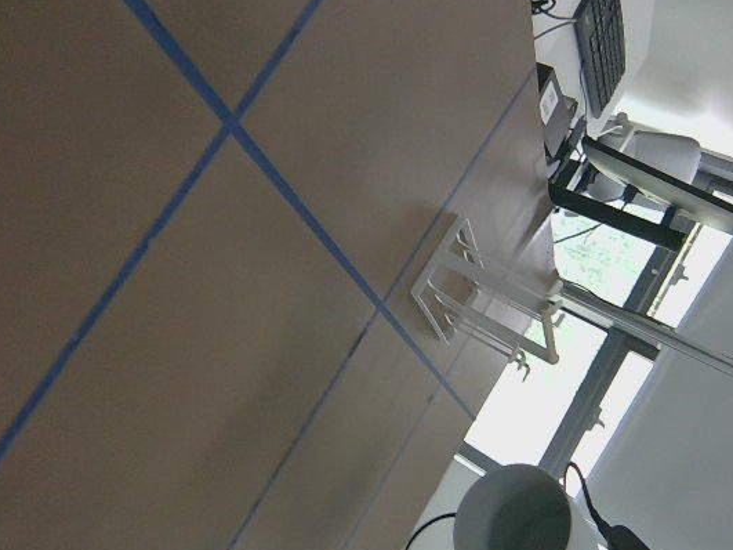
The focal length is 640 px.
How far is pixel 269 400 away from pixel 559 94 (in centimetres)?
77.4

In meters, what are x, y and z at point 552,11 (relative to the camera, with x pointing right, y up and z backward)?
(0.321, 0.453, -1.112)

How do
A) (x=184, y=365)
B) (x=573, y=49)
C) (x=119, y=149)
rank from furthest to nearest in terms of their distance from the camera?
(x=573, y=49), (x=184, y=365), (x=119, y=149)

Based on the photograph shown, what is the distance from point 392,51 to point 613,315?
42.49 inches

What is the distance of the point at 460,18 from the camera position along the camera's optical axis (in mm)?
668

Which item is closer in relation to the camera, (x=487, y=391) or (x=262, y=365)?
(x=262, y=365)

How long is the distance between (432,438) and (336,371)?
0.570m

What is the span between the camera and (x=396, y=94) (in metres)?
0.634

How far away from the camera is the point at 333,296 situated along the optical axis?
2.322 feet

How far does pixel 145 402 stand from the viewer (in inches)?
20.83

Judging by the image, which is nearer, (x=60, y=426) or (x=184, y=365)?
(x=60, y=426)

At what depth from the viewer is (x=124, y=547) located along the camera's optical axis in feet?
1.940

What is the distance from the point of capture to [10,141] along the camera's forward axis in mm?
347

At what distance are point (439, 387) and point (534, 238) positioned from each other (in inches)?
13.71

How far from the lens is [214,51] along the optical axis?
1.417ft

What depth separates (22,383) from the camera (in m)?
0.420

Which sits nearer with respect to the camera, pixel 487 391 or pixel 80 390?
pixel 80 390

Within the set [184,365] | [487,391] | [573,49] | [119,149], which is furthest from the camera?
[487,391]

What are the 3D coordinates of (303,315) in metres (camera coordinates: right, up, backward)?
(-0.067, -0.043, -0.675)

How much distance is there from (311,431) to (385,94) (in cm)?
42.9

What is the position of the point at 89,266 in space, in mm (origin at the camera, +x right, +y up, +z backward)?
(-183, 6, -424)

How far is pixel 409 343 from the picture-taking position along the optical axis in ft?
3.154

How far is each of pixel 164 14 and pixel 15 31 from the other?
91mm
